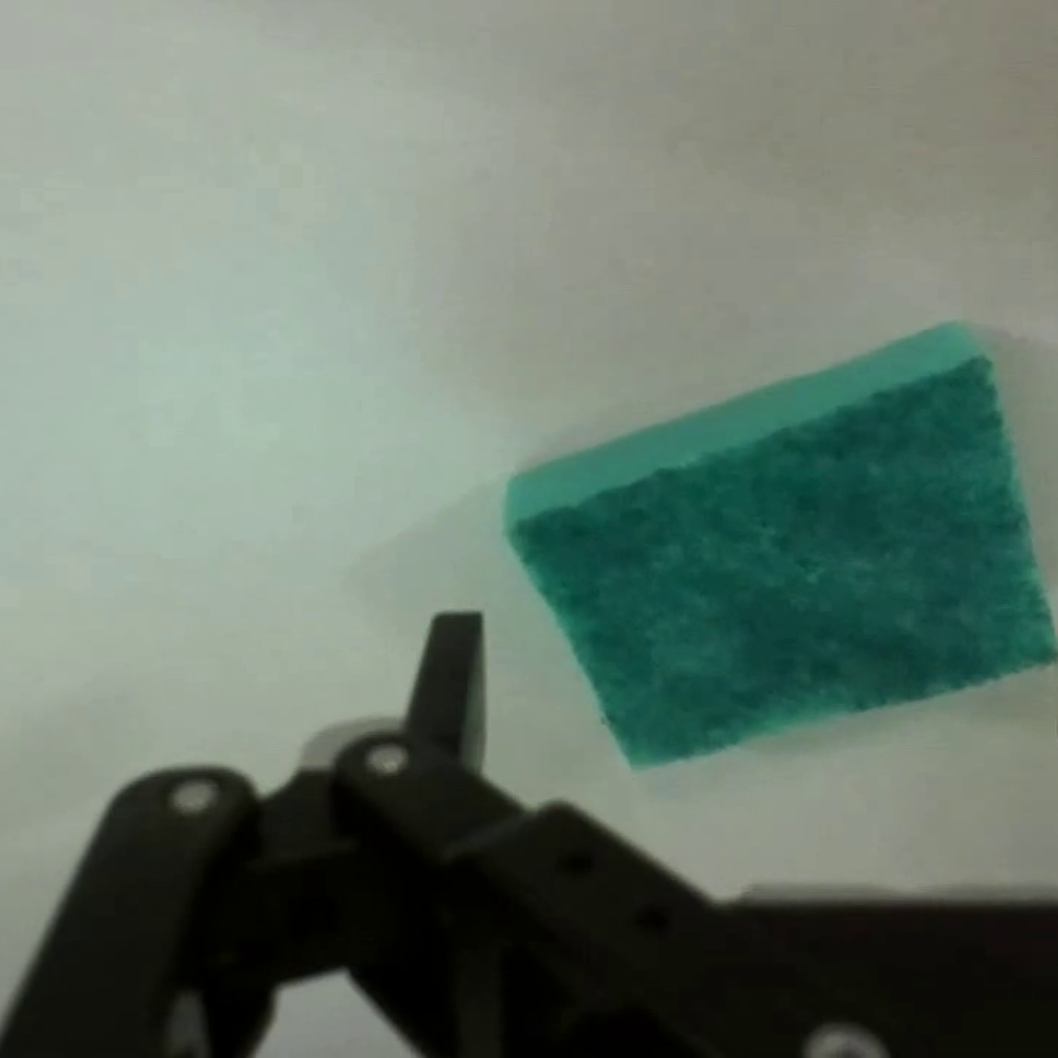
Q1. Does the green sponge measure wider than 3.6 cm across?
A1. yes

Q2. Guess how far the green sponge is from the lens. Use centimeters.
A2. In camera coordinates, the green sponge has a depth of 18.7 cm.

